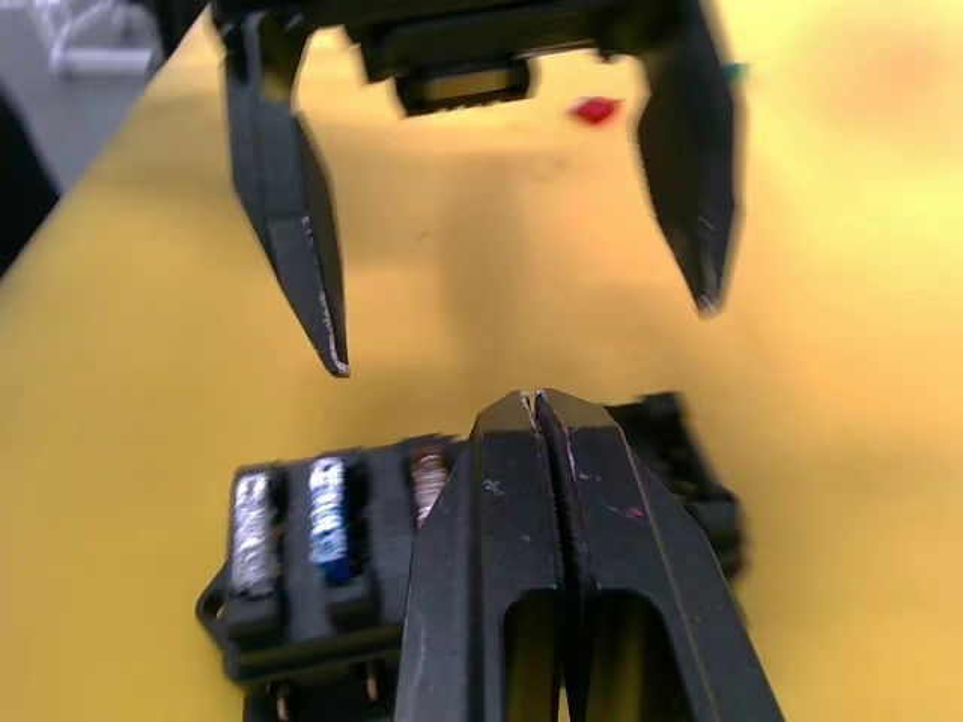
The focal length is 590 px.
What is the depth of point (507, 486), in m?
0.067
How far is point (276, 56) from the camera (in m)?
0.119
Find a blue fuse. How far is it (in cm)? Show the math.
Position in the image: (328, 549)
Edges: (323, 459), (330, 582)
Size in pixels = √((330 - 323)² + (582 - 459)²) = 123 px
Real size ≈ 2.4 cm
Depth = focal length · real size / size in pixels = 590 · 2.4 / 123 = 11.5 cm
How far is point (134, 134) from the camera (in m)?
0.263
